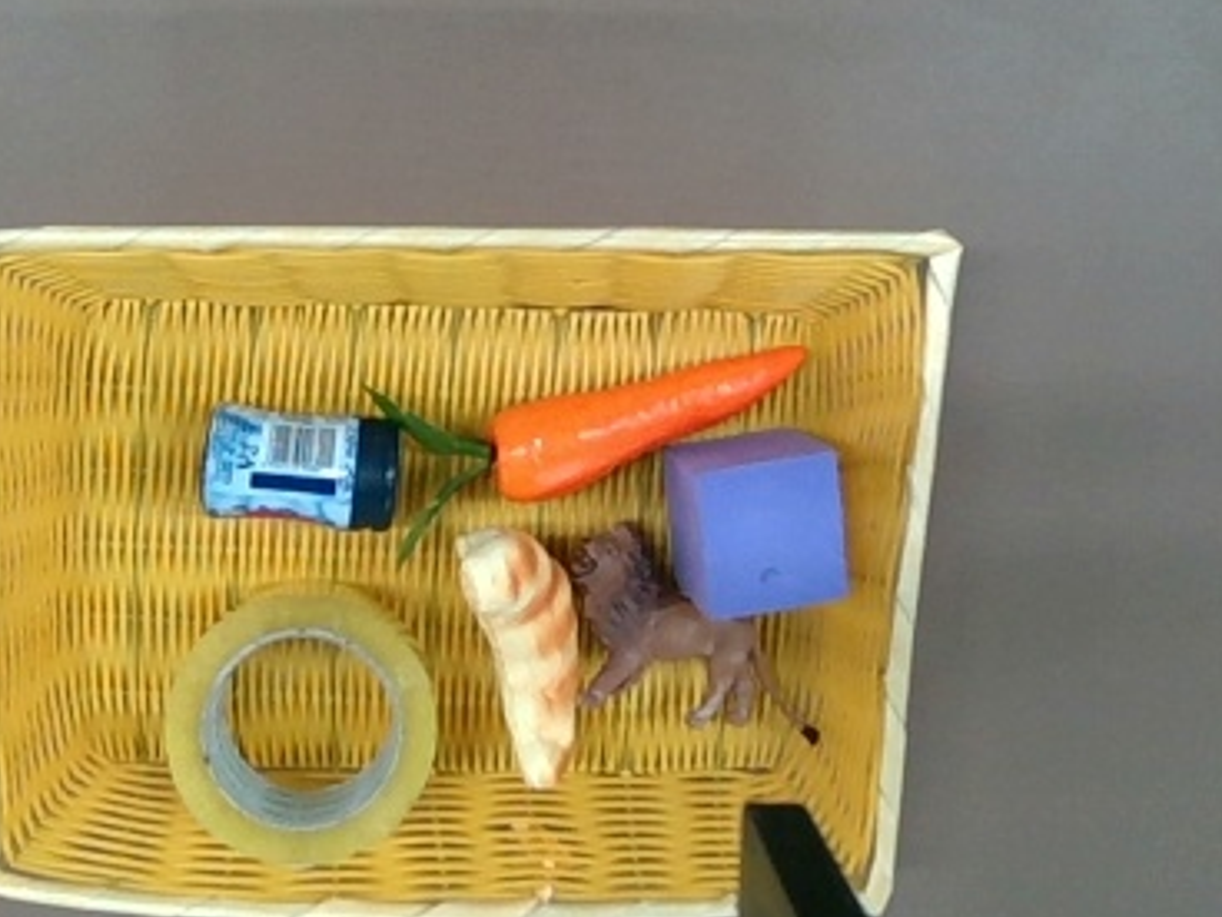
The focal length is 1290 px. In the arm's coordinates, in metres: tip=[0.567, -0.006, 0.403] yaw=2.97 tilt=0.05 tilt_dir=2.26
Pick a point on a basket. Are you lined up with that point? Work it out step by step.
Basket: pixel (453, 250)
Going straight down, the gripper lands at: (393, 369)
Error right in the image ≈ 0.024 m
Error up in the image ≈ 0.054 m
Image right, in the arm's axes = (cos(yaw), sin(yaw)) = (cos(2.97), sin(2.97)) = (-0.985, 0.171)
Image up, in the arm's axes = (-sin(yaw), cos(yaw)) = (-0.171, -0.985)
Move = error right * image right + error up * image up = 0.024 * (-0.985, 0.171) + 0.054 * (-0.171, -0.985) = (-0.033, -0.049) m
Goal = tip + move = (0.567, -0.006) + (-0.033, -0.049) = (0.534, -0.055) m
Distance to move = sqrt((-0.033)^2 + (-0.049)^2) = 0.059 m
Lined up (within 0.02 m)? 0.059 >= 0.02, so no
